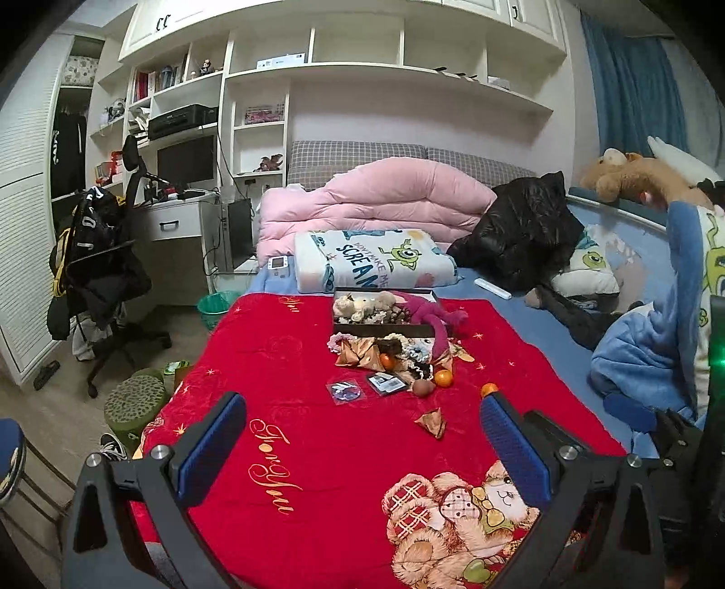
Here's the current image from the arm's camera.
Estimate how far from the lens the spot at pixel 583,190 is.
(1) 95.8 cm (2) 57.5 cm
(1) 95.8 cm

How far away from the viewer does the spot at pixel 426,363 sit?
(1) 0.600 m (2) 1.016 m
(1) 0.600 m

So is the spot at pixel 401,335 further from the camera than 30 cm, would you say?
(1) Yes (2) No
(1) Yes

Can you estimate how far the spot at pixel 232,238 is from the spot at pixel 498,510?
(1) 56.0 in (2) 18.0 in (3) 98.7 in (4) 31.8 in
(1) 56.0 in

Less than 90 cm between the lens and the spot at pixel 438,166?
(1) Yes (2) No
(2) No

